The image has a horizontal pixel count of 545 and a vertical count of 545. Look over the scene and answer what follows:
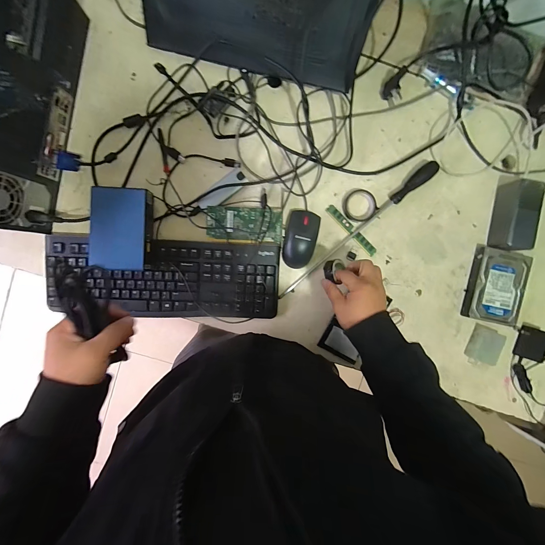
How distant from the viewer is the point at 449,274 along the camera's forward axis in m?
0.550

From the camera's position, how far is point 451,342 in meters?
0.557

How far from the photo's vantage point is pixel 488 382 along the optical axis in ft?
1.840

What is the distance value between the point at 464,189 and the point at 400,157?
144 millimetres

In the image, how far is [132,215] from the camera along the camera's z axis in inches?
17.94

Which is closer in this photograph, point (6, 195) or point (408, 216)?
point (6, 195)

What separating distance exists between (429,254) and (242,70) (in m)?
0.498

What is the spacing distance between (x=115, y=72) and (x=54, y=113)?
130 mm

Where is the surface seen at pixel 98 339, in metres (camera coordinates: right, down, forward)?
(-0.188, 0.073, 0.290)

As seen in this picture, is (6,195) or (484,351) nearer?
(6,195)

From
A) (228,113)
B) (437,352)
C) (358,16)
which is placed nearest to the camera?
(358,16)

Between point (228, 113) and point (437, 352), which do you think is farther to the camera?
point (437, 352)

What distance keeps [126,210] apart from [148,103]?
0.697ft

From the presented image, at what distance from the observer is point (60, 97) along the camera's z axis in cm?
46.2

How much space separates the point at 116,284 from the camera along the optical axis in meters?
0.508

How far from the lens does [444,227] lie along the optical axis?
1.772 ft

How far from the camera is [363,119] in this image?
1.693ft

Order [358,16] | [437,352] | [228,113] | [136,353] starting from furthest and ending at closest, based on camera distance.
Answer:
[136,353] > [437,352] > [228,113] > [358,16]

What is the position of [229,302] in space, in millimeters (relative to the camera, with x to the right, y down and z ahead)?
(-84, 58, 521)

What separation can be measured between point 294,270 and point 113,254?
1.063 ft

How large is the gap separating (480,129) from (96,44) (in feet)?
2.418

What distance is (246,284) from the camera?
51.8 centimetres

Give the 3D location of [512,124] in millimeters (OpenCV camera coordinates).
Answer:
(453, -281, 508)
